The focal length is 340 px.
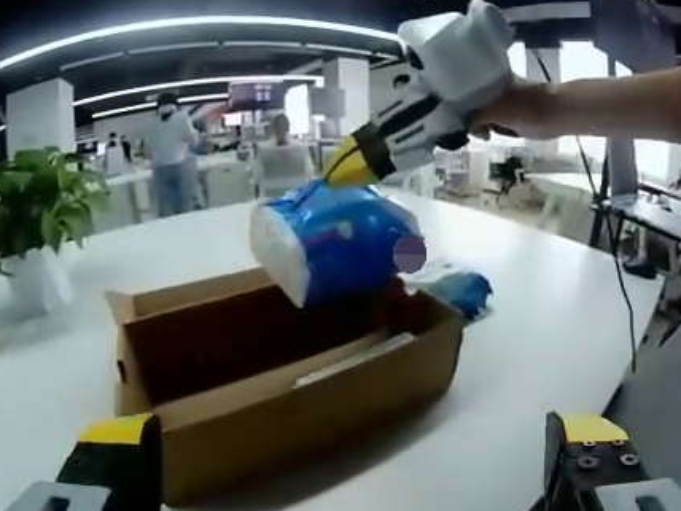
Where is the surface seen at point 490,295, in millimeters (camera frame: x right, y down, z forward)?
(236, 60, 492)

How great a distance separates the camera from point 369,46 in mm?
5601

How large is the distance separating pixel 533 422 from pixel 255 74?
7.332 meters

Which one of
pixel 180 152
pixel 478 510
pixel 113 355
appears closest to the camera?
pixel 478 510

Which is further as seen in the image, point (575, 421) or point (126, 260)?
point (126, 260)

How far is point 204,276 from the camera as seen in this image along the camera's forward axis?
0.586 metres

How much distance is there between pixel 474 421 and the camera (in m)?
0.267

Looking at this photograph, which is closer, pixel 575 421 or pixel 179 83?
pixel 575 421

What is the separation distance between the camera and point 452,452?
0.238 m

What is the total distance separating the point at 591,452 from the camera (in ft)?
0.210

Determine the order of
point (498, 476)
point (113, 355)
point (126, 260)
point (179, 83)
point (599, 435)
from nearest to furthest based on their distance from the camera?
point (599, 435) < point (498, 476) < point (113, 355) < point (126, 260) < point (179, 83)

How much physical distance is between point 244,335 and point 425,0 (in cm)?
525.6

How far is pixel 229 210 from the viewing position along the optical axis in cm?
106.0

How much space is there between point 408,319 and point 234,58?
6.667 metres

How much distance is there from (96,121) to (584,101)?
7395mm

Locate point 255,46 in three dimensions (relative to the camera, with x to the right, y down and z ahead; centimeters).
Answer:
(-151.9, -372.1, 505.2)

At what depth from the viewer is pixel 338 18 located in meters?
4.253

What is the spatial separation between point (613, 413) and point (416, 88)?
379 millimetres

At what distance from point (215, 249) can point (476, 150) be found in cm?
466.4

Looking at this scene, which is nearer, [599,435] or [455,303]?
[599,435]

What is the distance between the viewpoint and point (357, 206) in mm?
267

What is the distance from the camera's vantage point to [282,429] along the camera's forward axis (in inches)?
8.32

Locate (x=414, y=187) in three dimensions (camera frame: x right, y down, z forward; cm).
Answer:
(79.4, -74.4, 354.2)
